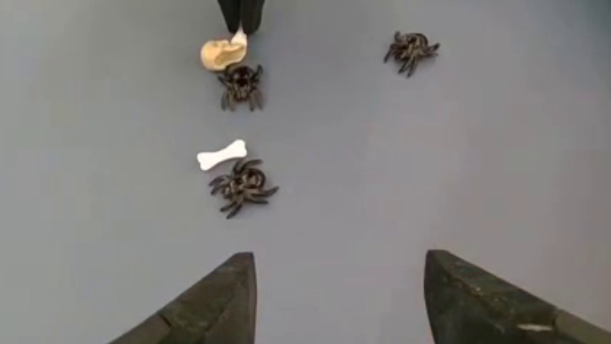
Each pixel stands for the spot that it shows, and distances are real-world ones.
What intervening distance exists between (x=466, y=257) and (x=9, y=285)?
8.50 inches

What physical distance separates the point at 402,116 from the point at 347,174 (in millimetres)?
45

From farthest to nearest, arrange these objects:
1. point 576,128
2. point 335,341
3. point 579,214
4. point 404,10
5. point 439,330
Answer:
point 404,10, point 576,128, point 579,214, point 335,341, point 439,330

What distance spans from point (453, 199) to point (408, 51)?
0.292 feet

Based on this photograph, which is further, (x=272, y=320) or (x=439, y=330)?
(x=272, y=320)

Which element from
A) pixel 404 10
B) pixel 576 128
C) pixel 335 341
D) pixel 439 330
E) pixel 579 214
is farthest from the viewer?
pixel 404 10

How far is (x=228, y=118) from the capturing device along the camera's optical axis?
254mm

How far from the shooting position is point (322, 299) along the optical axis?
0.694 feet

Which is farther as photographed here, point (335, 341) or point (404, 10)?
point (404, 10)

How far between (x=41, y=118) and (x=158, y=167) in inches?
3.00

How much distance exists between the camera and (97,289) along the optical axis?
0.708 ft

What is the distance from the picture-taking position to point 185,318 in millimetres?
71

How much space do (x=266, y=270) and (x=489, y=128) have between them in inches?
5.35

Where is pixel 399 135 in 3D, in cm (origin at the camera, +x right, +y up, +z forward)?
(4.9, 1.9, 24.8)

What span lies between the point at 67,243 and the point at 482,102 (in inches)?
8.82

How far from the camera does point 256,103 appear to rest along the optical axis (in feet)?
0.84

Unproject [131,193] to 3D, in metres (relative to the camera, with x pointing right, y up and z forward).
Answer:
(-0.088, -0.011, 0.236)

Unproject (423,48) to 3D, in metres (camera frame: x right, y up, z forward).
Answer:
(0.065, 0.068, 0.268)

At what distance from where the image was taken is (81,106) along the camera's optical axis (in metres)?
0.26

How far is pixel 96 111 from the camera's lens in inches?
10.16

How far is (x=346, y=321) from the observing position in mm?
207

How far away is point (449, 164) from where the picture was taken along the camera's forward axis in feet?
0.79

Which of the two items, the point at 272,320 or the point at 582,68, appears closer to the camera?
the point at 272,320
